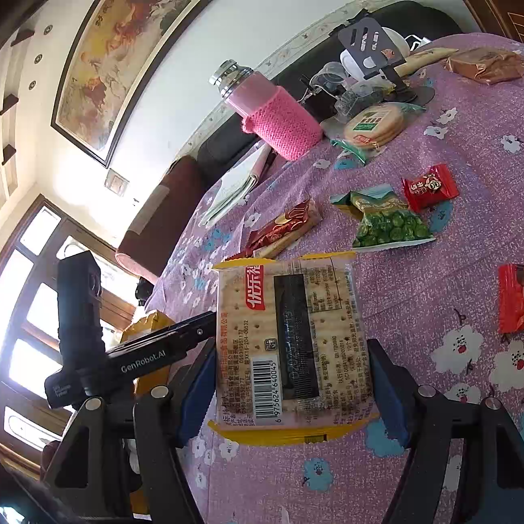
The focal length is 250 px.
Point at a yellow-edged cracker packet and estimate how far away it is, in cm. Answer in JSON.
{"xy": [291, 343], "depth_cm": 10.1}
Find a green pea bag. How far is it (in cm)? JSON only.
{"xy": [385, 222], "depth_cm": 14.0}
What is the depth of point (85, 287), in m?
0.129
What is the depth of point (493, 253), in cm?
10.1
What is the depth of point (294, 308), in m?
0.108
